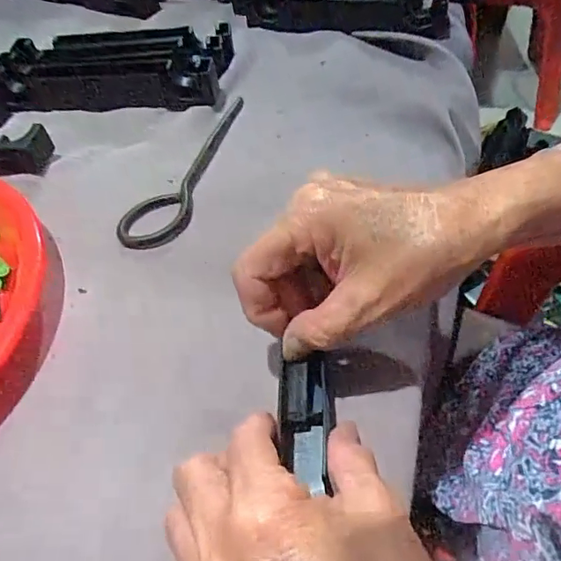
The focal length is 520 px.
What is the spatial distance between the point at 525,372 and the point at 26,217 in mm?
364

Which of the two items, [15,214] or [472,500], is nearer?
[472,500]

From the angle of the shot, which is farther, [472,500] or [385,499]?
[472,500]

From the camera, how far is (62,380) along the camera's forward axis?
0.294m

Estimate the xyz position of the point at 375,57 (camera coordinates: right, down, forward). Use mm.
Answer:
(88, -205, 478)

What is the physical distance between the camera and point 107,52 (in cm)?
46.1

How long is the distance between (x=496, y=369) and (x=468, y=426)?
4.8 centimetres

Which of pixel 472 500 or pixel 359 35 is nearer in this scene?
pixel 472 500

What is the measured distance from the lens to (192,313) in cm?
31.6

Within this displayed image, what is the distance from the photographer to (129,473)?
0.263 metres

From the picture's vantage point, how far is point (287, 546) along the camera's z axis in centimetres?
16.6

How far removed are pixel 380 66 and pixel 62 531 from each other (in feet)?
1.400

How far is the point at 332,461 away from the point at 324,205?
0.110m

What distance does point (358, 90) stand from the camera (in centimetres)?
44.5

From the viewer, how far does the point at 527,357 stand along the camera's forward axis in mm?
375

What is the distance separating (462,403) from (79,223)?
30.4 cm

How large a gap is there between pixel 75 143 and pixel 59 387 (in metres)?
0.219

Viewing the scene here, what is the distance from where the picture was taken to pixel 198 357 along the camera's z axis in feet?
0.971

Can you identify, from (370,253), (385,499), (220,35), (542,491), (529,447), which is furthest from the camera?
(220,35)

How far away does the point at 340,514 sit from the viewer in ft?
0.593

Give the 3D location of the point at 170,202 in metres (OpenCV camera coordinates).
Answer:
(-0.078, -0.055, 0.377)

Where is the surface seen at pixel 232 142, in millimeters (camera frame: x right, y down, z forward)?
(-38, -110, 418)

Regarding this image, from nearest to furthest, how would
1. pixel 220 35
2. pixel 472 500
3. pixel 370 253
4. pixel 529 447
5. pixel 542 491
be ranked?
1. pixel 370 253
2. pixel 542 491
3. pixel 529 447
4. pixel 472 500
5. pixel 220 35
